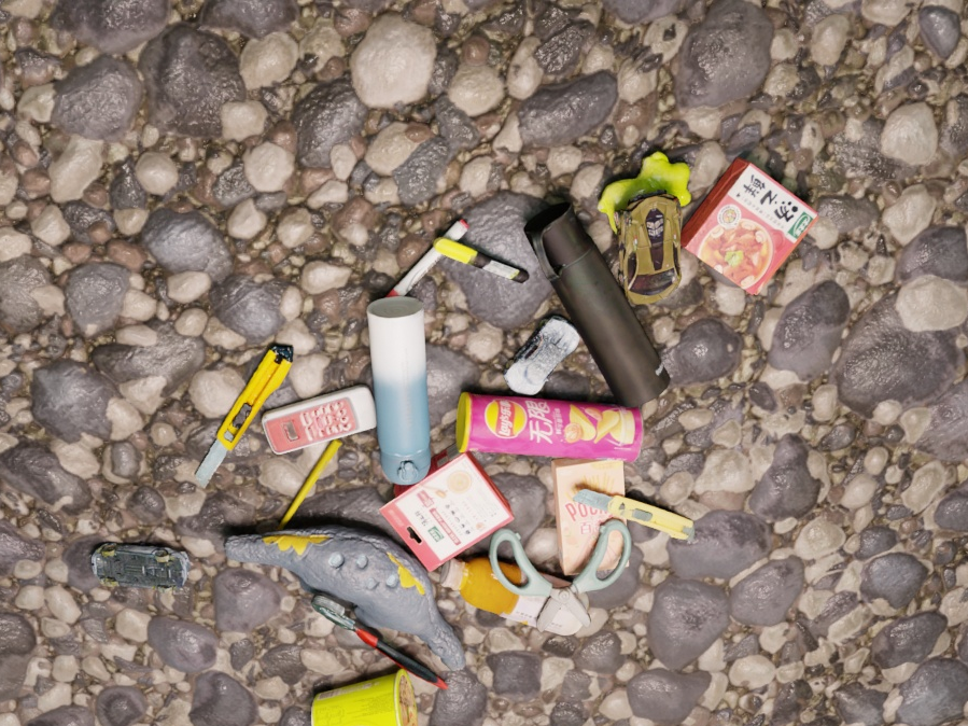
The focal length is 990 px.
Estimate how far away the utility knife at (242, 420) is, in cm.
117.3
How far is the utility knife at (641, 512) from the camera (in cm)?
123.0
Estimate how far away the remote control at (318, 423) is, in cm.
117.7
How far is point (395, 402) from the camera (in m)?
1.101
